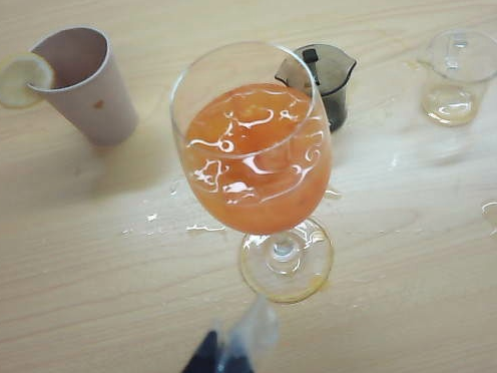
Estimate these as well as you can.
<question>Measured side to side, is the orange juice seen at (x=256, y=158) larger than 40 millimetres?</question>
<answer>yep</answer>
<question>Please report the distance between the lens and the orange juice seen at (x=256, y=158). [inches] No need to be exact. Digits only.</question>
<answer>8</answer>
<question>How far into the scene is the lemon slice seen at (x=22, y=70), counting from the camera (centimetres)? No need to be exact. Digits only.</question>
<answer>36</answer>
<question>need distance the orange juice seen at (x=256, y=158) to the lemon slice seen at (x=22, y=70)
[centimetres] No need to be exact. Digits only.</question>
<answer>26</answer>
